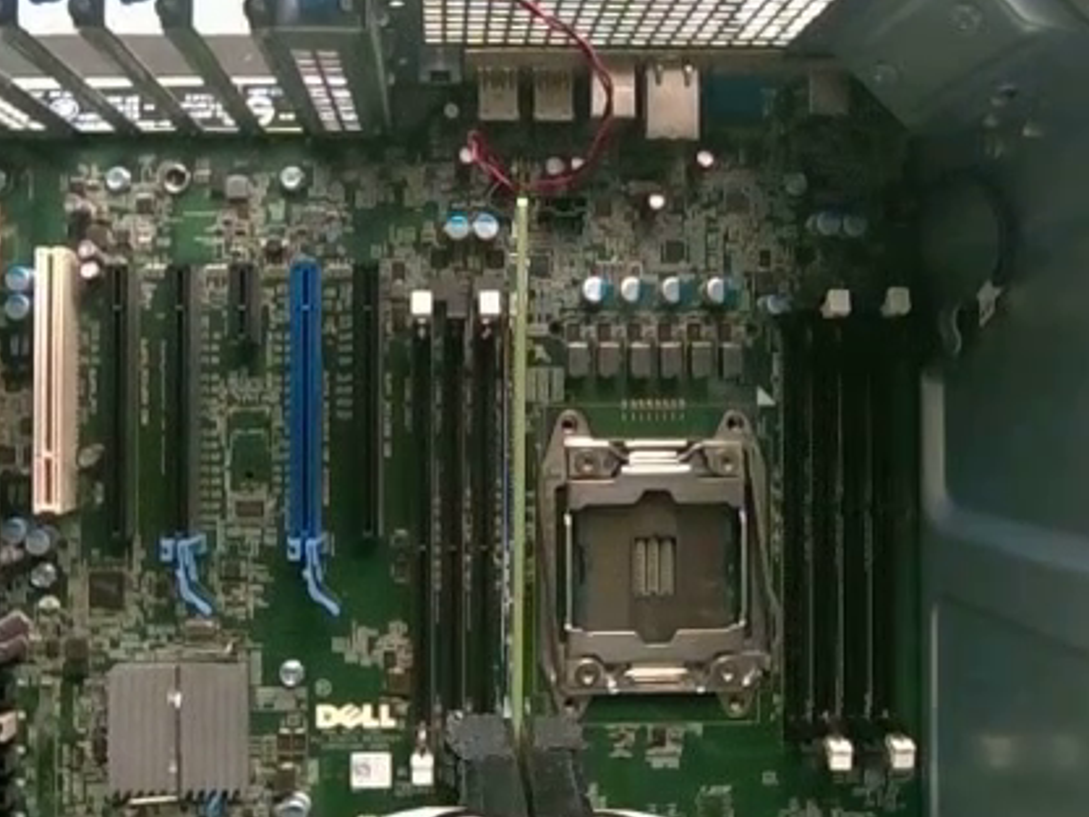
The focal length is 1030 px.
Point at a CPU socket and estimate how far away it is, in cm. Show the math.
Location: (651, 523)
Opposite edges: (655, 439), (655, 693)
Size in the image = 693 - 439 = 254 px
Actual size ≈ 8.4 cm
Distance = focal length × actual size / size in the image = 1030 × 8.4 / 254 = 34.1 cm
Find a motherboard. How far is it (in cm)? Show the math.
Location: (343, 497)
Opposite edges: (4, 523), (912, 470)
Size in the image = √((912 - 4)² + (523 - 470)²) = 910 px
Actual size ≈ 30.5 cm
Distance = focal length × actual size / size in the image = 1030 × 30.5 / 910 = 34.5 cm
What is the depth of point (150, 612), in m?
0.34
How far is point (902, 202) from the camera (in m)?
0.35
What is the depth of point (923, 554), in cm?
34.8
